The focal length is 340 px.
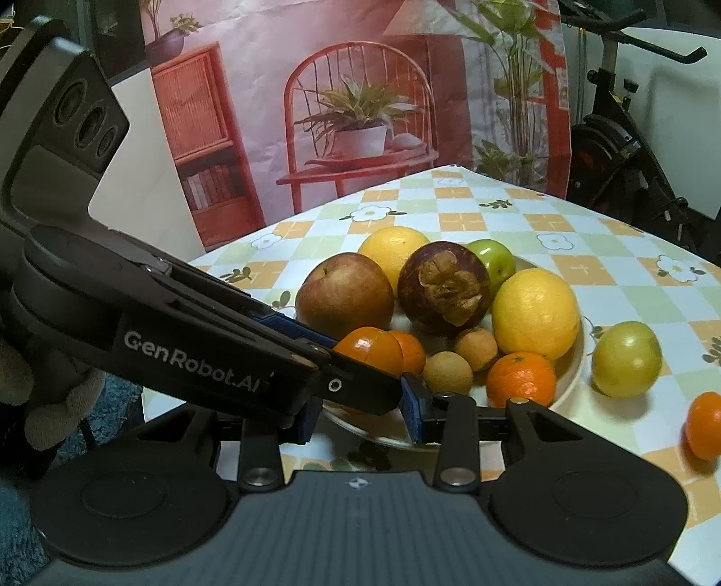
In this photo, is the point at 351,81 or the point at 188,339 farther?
the point at 351,81

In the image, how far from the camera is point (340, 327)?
0.655 feet

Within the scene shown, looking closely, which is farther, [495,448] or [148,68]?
[148,68]

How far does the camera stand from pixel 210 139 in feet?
2.553

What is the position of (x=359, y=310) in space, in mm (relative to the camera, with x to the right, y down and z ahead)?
(1, 6, 199)

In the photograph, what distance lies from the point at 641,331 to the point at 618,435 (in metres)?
0.060

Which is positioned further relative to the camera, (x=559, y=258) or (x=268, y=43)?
(x=268, y=43)

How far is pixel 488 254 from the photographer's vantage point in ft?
0.748

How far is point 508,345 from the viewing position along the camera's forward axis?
0.572 ft

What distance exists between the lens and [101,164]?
11.4cm

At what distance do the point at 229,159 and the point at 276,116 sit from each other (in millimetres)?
175

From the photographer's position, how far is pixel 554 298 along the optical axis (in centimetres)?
16.4

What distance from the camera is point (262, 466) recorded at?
62 mm

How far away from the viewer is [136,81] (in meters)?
0.652

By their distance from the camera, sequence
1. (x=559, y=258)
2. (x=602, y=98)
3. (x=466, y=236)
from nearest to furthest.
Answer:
(x=559, y=258)
(x=466, y=236)
(x=602, y=98)

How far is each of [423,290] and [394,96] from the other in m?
0.817

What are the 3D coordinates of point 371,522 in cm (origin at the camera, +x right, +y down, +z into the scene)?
(0.2, 3.6, 4.6)

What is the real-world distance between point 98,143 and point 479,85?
1.000 meters

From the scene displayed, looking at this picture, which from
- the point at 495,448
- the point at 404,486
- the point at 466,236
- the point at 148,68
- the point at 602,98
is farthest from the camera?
the point at 602,98

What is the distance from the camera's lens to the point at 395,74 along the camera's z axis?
75.6cm

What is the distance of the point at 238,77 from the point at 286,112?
169 mm

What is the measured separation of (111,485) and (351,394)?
0.288 ft

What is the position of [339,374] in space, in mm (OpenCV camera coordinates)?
(-6, 25, 113)
